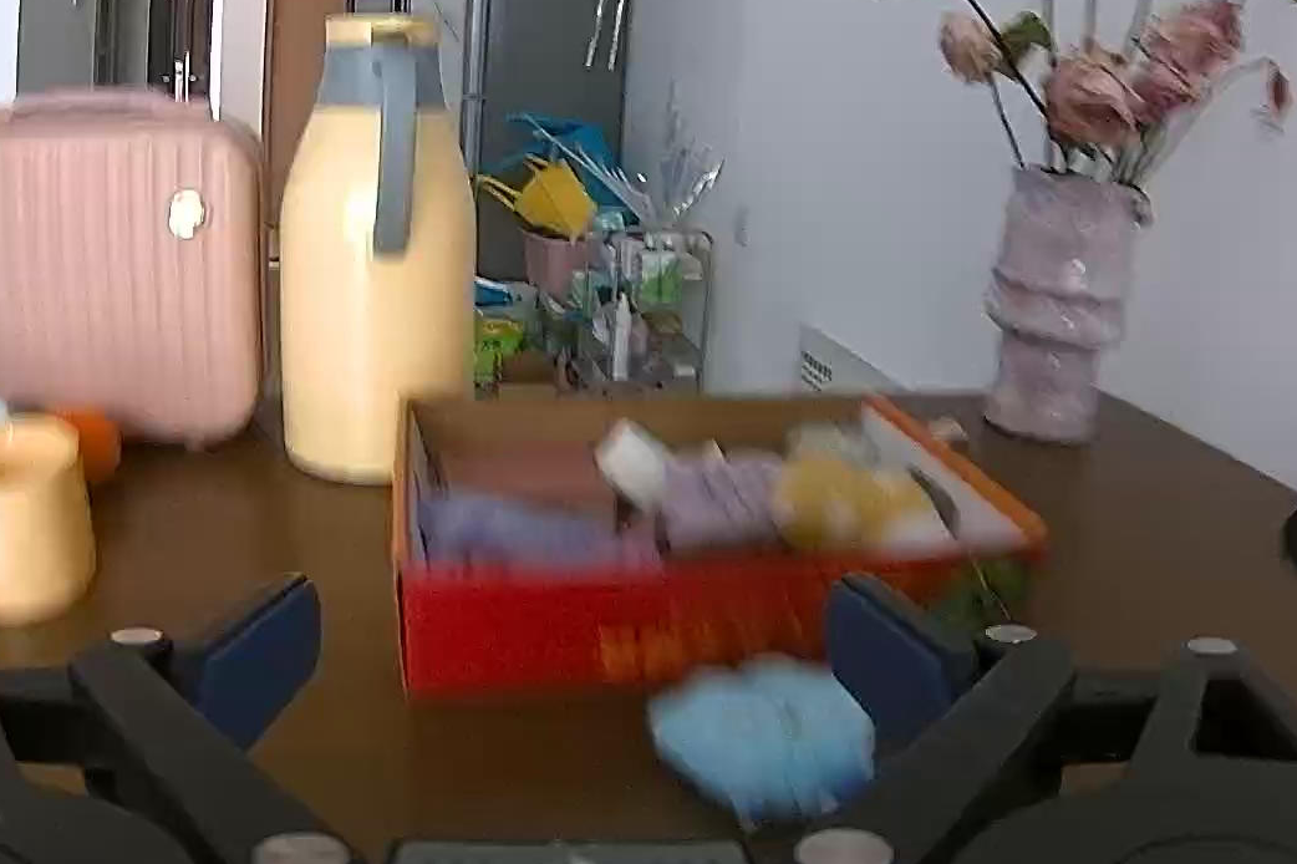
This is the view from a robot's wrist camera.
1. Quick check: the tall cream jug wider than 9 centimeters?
yes
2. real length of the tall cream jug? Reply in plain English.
I'd guess 31.8 centimeters.
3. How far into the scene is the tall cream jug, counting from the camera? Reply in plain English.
Roughly 58.8 centimeters.
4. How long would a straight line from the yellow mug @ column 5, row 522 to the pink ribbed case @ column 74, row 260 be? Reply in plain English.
My estimate is 24.1 centimeters.
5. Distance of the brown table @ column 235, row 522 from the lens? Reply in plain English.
55.7 centimeters or so.
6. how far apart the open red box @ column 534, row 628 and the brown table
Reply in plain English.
Looks like 25.5 centimeters.
